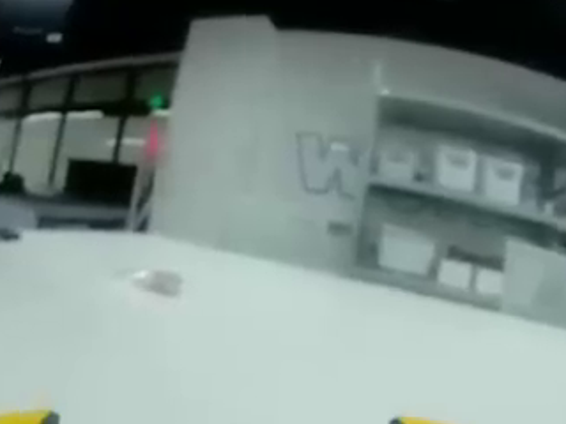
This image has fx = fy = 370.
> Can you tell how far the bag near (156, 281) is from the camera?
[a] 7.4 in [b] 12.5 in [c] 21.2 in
c
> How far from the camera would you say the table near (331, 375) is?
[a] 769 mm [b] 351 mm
b
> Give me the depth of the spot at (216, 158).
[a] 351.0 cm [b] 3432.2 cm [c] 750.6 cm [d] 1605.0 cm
a
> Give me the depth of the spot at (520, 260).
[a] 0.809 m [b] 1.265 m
b
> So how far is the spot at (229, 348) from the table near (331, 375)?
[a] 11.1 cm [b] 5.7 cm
a
